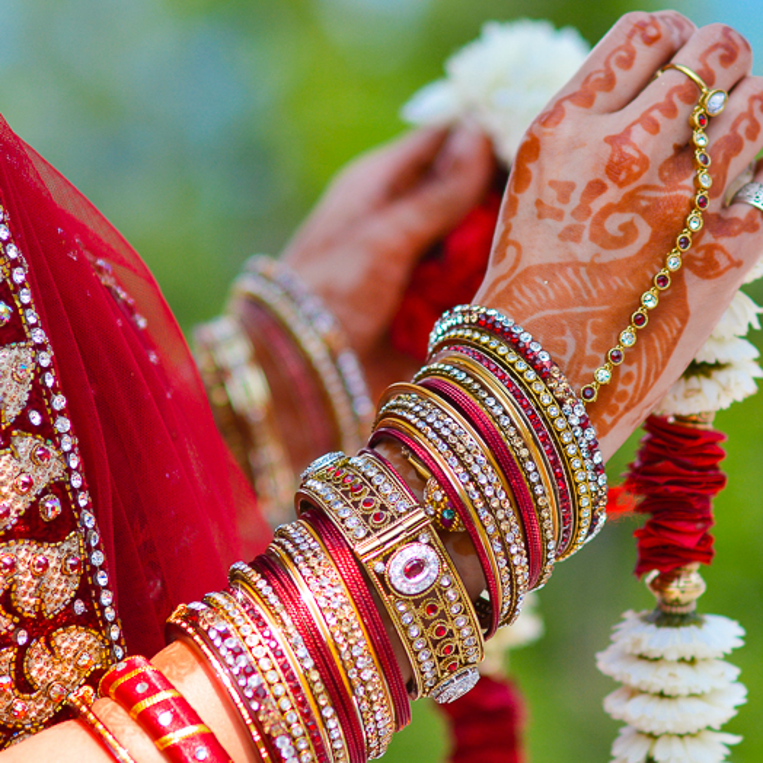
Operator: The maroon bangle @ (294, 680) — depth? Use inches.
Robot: 12.2 in
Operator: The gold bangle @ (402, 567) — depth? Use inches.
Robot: 12.7 in
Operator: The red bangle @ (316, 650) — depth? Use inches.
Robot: 12.4 in
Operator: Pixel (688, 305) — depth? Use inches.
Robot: 13.9 in
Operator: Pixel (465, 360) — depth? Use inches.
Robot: 13.5 in
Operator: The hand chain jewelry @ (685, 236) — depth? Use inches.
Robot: 13.8 in
